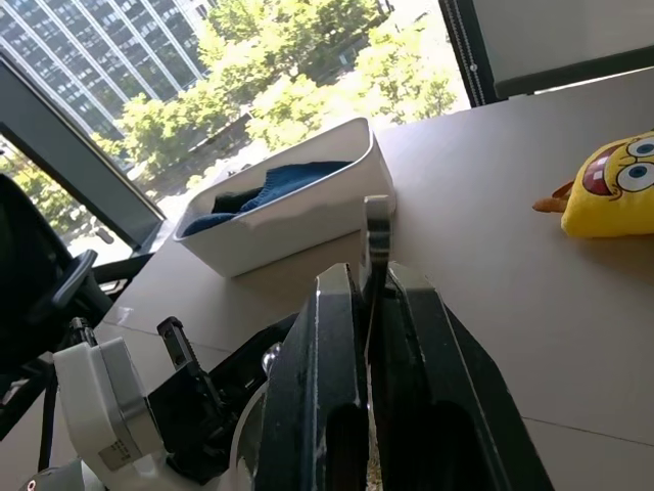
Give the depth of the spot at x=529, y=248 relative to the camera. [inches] 13.1 inches
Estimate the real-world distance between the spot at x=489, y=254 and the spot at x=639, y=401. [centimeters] 15.1 centimeters
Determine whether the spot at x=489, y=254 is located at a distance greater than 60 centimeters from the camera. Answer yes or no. no
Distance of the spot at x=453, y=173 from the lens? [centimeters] 44.8 centimeters
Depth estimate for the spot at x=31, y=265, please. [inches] 39.4 inches
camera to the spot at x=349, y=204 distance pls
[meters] 0.429 meters
